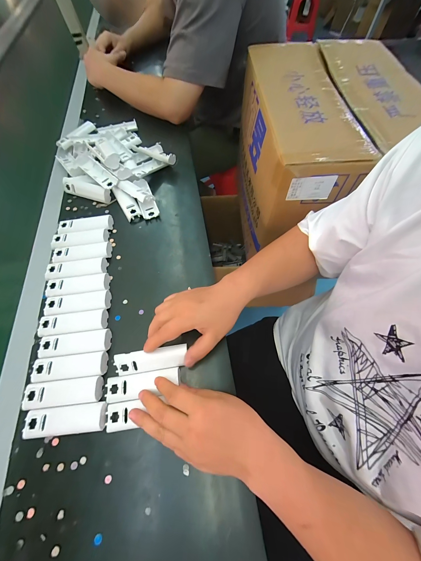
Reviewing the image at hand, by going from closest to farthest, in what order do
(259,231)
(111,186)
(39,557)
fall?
(39,557) < (111,186) < (259,231)

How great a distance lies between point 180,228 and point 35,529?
460mm

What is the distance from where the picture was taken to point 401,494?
241mm

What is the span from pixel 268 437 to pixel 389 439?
0.151 m

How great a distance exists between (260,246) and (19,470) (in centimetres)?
57.1

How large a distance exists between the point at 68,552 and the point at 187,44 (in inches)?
35.68

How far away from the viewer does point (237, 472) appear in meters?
0.243

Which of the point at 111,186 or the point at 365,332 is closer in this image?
the point at 365,332

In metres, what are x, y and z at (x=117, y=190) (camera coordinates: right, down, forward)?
(-0.201, -0.195, 0.479)

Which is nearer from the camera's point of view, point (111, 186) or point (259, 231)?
point (111, 186)

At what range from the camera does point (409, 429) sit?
0.246 m

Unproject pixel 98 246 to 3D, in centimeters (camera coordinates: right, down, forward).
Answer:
(-21.2, -6.4, 41.6)

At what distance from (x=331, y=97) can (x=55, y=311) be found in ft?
2.254

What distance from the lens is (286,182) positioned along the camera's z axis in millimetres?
401

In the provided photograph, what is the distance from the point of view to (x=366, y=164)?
0.371 m

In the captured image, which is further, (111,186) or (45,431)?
(111,186)

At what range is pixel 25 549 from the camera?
24.8cm

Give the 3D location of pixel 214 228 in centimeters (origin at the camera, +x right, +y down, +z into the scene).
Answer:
(2.1, -27.0, 114.6)

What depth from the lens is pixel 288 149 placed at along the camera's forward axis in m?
0.391

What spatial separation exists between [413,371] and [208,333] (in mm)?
232

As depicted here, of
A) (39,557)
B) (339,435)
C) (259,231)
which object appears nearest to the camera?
(39,557)

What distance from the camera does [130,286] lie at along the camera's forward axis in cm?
39.6

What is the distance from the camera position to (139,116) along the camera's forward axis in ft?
2.149
